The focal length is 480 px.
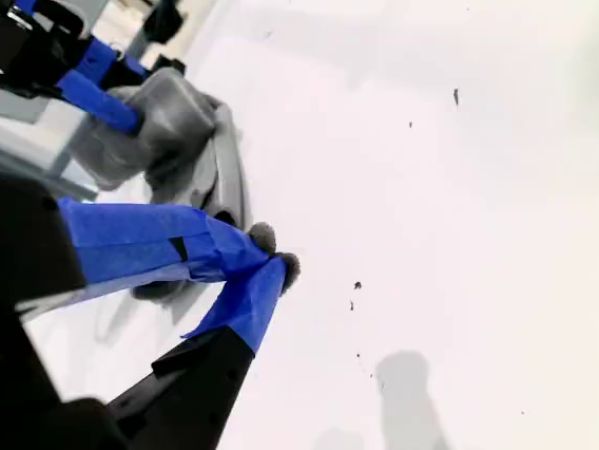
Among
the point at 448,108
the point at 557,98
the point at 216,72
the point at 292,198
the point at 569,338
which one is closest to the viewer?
the point at 569,338

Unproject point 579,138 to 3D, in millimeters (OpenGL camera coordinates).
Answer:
(80, 24, -133)

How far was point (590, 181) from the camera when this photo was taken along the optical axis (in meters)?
0.126

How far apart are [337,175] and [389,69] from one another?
5.6 cm

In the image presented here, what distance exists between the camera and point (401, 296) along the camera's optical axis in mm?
163

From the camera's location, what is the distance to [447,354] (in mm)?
140

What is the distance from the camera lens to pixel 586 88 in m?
0.138

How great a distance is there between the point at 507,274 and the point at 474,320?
0.017 m

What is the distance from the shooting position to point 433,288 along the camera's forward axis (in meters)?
0.153

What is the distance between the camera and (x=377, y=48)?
23.7 centimetres

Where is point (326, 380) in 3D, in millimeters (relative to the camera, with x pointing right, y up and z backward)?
(10, -56, -174)

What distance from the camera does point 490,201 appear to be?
5.86 inches

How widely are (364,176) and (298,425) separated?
0.101 metres

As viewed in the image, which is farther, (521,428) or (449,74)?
(449,74)

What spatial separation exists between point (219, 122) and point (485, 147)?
22.6cm

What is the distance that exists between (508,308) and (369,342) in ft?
0.168

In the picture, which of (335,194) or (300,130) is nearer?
(335,194)

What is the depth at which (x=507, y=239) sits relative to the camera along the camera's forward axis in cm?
14.0

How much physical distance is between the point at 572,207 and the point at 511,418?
0.058 meters

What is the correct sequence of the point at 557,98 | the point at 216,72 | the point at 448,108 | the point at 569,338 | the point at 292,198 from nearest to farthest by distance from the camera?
1. the point at 569,338
2. the point at 557,98
3. the point at 448,108
4. the point at 292,198
5. the point at 216,72

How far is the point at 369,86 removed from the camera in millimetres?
228

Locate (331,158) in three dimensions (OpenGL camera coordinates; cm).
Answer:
(1.6, 3.2, -22.8)

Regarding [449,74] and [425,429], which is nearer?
[425,429]
